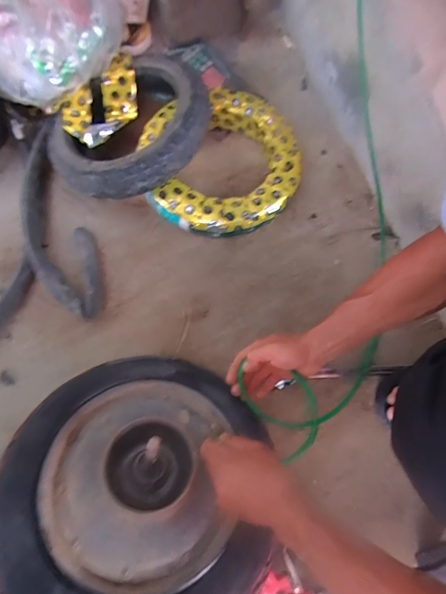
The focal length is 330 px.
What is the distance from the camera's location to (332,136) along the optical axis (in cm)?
89.2

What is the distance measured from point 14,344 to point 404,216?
82.1 cm

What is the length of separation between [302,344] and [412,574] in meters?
0.262

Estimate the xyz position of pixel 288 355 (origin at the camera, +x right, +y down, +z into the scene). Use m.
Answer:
(0.097, 0.086, 0.478)

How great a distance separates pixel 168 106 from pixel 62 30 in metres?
0.240

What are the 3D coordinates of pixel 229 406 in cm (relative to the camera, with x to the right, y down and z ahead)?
(1.1, 18.0, 53.5)

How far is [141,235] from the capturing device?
73.5cm

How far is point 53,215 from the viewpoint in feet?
2.405

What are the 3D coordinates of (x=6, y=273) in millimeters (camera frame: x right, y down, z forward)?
(-465, -51, 698)

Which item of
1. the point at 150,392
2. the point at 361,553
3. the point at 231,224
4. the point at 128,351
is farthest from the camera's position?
the point at 231,224

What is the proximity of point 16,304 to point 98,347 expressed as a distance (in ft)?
0.691

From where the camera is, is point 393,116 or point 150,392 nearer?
point 150,392

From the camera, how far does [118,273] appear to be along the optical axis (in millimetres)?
700

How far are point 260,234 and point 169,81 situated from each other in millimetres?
395

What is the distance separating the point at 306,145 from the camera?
94.8cm

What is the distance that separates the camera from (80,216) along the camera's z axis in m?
0.732

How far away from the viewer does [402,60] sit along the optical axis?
2.002 ft

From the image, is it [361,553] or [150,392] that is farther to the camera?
[150,392]

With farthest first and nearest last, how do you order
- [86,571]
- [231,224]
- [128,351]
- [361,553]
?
[231,224], [128,351], [86,571], [361,553]

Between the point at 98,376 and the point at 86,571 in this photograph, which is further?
the point at 98,376

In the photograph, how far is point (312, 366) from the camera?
48.0 cm

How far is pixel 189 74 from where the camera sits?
2.317ft

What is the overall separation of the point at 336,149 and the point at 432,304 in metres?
0.583
